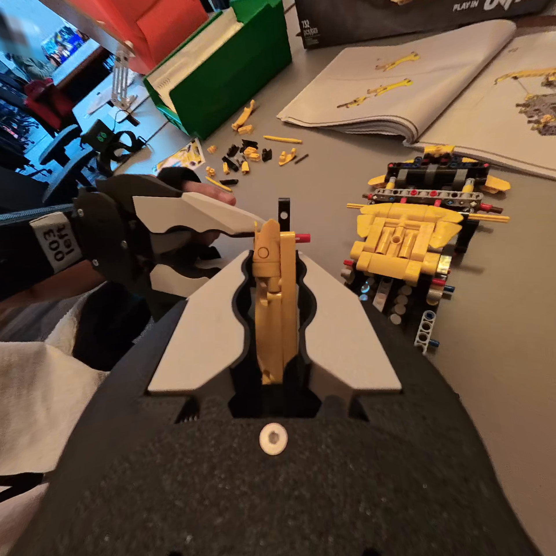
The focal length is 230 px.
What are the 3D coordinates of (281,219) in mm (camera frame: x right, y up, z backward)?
(2, 38, -151)

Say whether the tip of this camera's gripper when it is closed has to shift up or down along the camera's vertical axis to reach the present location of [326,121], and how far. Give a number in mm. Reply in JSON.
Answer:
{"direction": "up", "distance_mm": 225}

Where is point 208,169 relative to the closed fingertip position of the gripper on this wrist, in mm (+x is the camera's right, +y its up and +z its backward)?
(-126, 182, -273)

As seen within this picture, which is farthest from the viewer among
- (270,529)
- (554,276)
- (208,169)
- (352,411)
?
(208,169)

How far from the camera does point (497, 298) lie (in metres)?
0.183

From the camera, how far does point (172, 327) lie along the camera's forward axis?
0.082 metres

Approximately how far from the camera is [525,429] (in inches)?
5.81

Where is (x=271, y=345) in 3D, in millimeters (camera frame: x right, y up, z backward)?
(-4, -38, -131)

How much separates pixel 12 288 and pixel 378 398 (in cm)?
20.1

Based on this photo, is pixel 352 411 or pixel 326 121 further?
pixel 326 121

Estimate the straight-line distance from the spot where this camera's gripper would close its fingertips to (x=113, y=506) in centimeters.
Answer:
12.7

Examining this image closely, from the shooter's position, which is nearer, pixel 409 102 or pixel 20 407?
pixel 20 407

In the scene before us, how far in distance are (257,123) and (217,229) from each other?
1.317 feet

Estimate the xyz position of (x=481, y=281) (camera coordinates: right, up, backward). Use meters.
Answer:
(0.168, -0.003, -0.193)

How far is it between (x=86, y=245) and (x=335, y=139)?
33.5cm

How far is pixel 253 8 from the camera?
0.501m

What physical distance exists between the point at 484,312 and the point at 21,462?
14.50 inches

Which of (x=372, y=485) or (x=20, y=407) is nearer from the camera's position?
(x=372, y=485)

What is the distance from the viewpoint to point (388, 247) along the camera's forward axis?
170mm

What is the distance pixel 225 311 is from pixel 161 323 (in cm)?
2.3

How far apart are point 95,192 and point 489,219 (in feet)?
0.940

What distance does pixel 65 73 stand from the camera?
79.89 inches

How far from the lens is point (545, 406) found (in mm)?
149

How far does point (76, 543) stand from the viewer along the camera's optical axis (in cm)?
3.7

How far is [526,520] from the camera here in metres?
0.132

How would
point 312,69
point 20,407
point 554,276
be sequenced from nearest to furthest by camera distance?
1. point 554,276
2. point 20,407
3. point 312,69

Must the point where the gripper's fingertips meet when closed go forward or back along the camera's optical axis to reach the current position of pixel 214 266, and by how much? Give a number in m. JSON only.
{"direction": "forward", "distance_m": 0.050}
